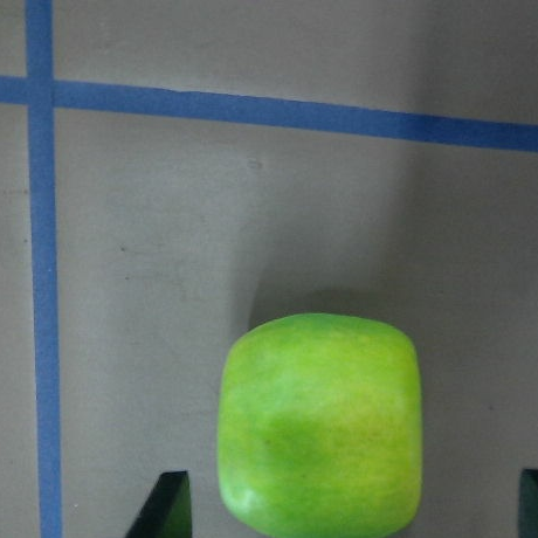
### How far up or down in the gripper frame must the TCP shift to be aligned with the green apple (inches)?
up 0.3 inches

### From this vantage point, how far off is the green apple?
[a] 6.3 inches
[b] 13.3 inches
a

### If I wanted my jaws lined up with the green apple, how far would I slide sideways (inches)?
left 0.4 inches

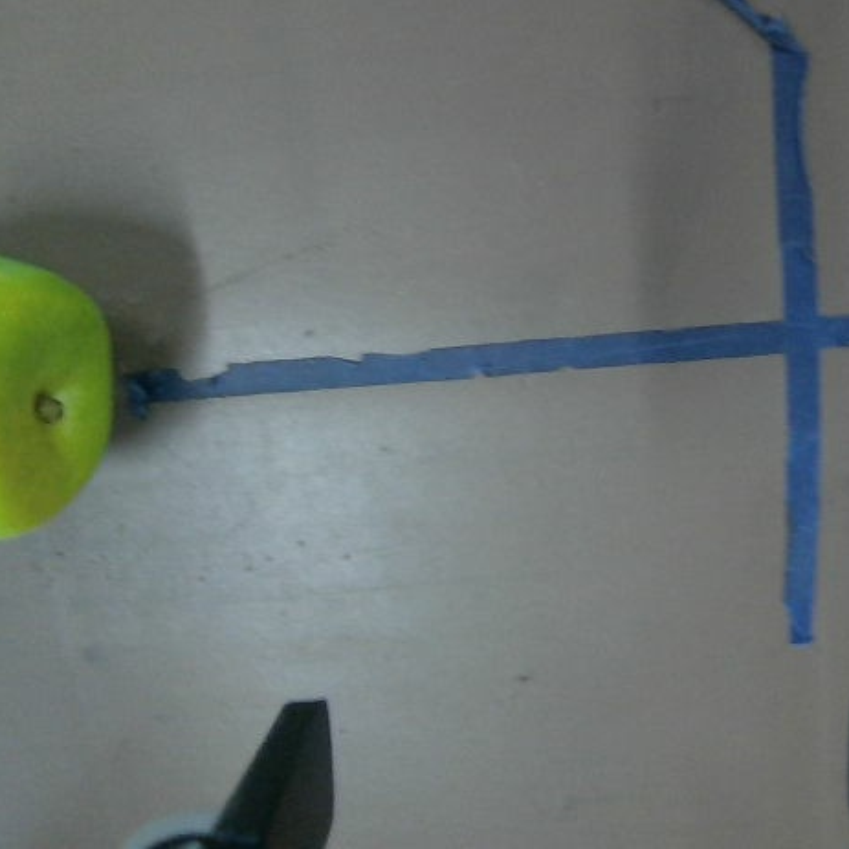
### How far up or down in the gripper frame must the TCP shift to be aligned with the green apple?
[a] up 2.8 inches
[b] down 2.8 inches
a

### From this vantage point, how far off is the green apple?
[a] 8.5 inches
[b] 4.6 inches
a

### If I wanted my jaws lined up with the green apple, how far would I slide sideways?
[a] right 5.6 inches
[b] left 5.6 inches
b

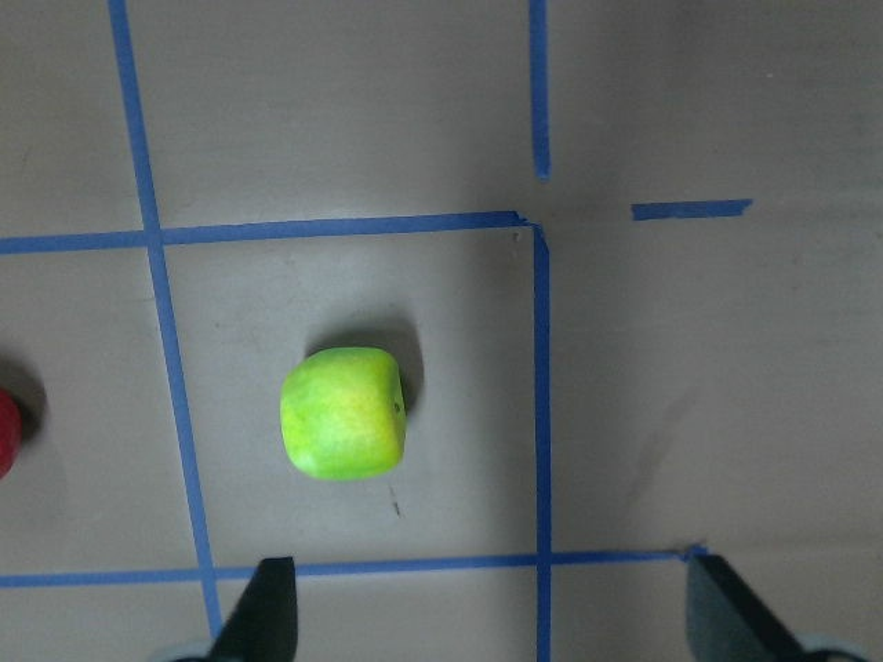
### From this vantage point, how far off is the lime green apple?
[a] 13.7 inches
[b] 5.5 inches
[c] 8.7 inches
[d] 21.6 inches
a

### If I wanted my jaws lined up with the lime green apple, how far would I slide sideways?
[a] left 2.7 inches
[b] right 2.7 inches
a

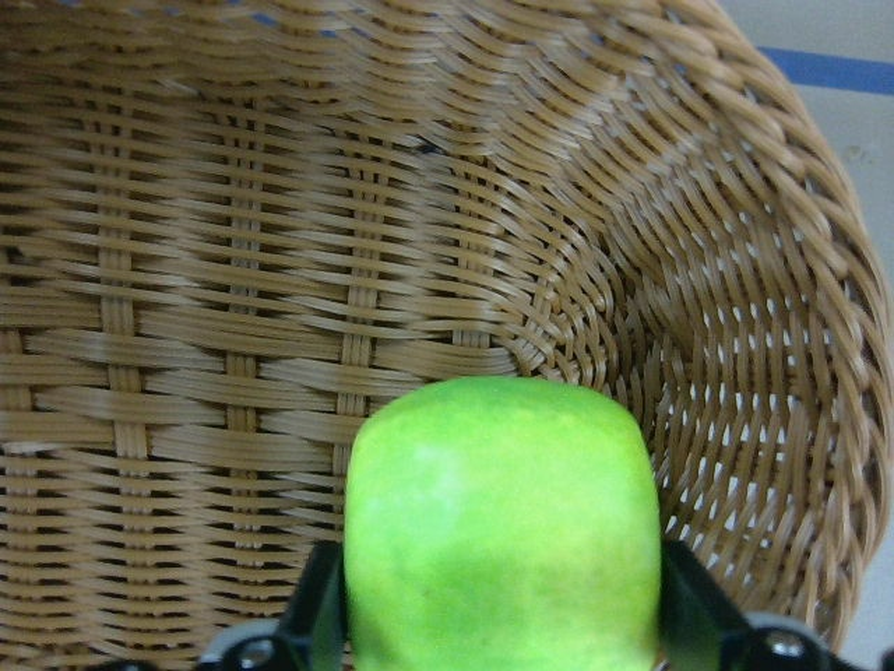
### From this vantage point, how far off is the green apple?
[a] 5.2 inches
[b] 7.6 inches
a

